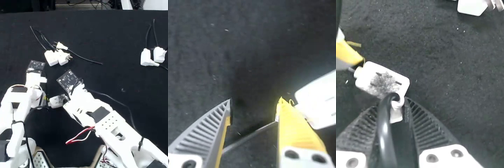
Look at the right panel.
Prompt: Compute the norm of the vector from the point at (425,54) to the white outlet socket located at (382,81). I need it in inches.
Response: About 2.4 inches

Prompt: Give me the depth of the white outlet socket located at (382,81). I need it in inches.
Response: About 6.1 inches

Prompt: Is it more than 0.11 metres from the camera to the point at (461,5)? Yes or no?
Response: Yes

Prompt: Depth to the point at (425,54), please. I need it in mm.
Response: About 182 millimetres

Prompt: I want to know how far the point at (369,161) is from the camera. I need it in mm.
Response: About 75 millimetres

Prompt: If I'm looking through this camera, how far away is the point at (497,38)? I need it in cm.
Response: About 19.5 centimetres

